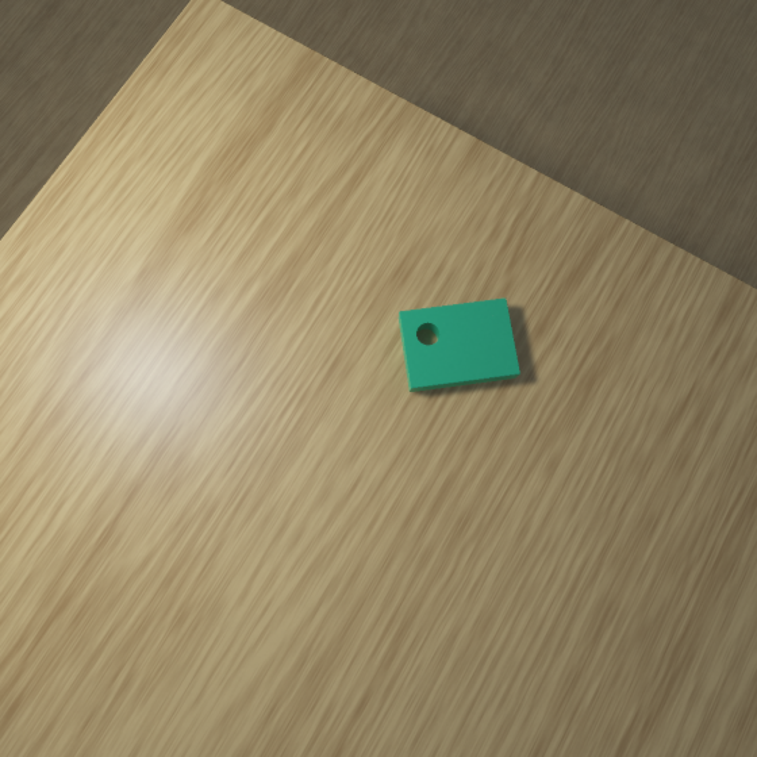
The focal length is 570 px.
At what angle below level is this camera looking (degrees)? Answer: approximately 79°
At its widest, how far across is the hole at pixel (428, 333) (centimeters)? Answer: approximately 1.9 centimeters
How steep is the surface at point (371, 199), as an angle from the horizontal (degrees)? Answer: approximately 0°
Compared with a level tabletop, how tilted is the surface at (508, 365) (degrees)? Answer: approximately 0°
